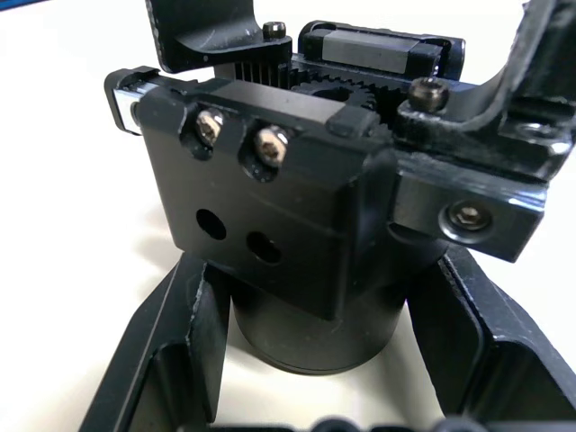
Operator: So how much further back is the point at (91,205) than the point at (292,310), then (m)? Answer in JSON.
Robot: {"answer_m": 0.063}
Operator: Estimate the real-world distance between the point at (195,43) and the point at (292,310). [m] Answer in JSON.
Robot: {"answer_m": 0.054}
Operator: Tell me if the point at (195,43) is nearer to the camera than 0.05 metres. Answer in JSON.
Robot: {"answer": false}
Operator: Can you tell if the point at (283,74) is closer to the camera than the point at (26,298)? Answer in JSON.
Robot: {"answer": true}
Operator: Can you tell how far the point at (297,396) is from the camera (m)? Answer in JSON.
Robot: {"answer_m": 0.084}
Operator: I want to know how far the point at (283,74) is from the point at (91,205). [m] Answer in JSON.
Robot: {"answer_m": 0.094}
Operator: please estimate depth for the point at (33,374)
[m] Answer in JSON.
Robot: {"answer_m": 0.086}
